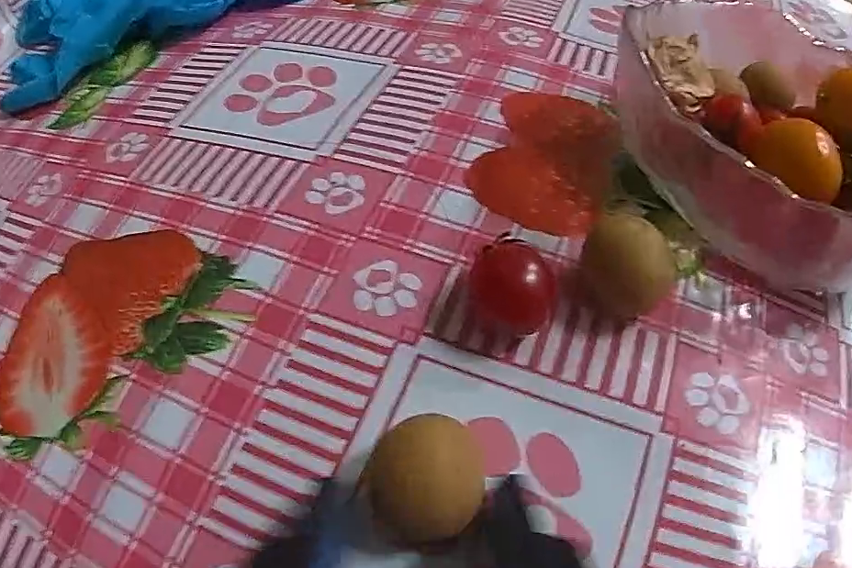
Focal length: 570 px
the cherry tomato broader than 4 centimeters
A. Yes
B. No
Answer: B
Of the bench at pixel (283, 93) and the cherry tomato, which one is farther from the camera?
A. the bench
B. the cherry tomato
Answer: A
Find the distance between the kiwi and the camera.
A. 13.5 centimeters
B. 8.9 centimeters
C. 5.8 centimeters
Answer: A
